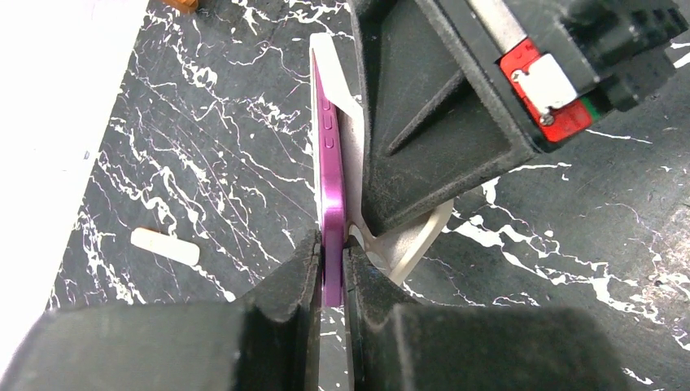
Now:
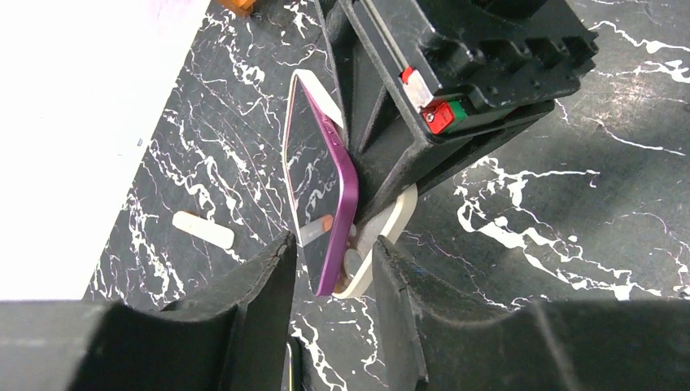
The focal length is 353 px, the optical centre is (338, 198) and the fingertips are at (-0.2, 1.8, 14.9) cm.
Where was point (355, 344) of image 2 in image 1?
[338, 356]
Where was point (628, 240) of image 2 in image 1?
[603, 232]
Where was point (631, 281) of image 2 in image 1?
[608, 273]
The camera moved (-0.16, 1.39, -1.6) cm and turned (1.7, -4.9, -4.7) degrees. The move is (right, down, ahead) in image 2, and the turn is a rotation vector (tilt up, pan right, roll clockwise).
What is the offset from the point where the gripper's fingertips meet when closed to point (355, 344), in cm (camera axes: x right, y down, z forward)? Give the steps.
Same point in image 1: (338, 356)
Lens distortion: small
With the camera's turn undone = (338, 356) rotated by (-1.7, 4.9, 4.7) degrees = (355, 370)
Parallax in y = 370 - 344 = 26 px
Pixels from centre = 370 - 198 = 172 px
Depth = (focal length * move down - pixels from centre * move ahead) / parallax = (353 * 1.39 - 172 * (-1.6)) / 26 = (490.67 - (-275.2)) / 26 = 765.87 / 26 = 29.5 cm
Right of the camera = (x - centre x) * depth / focal length = (355 - 338) * 29.5 / 353 = 1.4 cm
Down from the camera = (y - centre y) * depth / focal length = (344 - 198) * 29.5 / 353 = 12.2 cm
Offset = (right, down, depth) - fingertips = (1.4, 12.2, 29.5) - (-0.2, 1.8, 14.9) = (1.6, 10.4, 14.6) cm
Between the fingers? no
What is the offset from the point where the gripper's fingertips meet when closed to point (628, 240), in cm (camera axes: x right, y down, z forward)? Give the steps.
Same point in image 1: (603, 232)
Lens distortion: small
With the camera's turn undone = (603, 232) rotated by (-1.7, 4.9, 4.7) degrees = (650, 270)
Parallax in y = 270 - 240 = 30 px
Pixels from centre = 270 - 198 = 72 px
Depth = (focal length * move down - pixels from centre * move ahead) / parallax = (353 * 1.39 - 72 * (-1.6)) / 30 = (490.67 - (-115.2)) / 30 = 605.87 / 30 = 20.2 cm
Right of the camera: about 16.9 cm
Down from the camera: about 2.4 cm
Offset = (right, down, depth) - fingertips = (16.9, 2.4, 20.2) - (-0.2, 1.8, 14.9) = (17.1, 0.6, 5.3) cm
Between the fingers? no
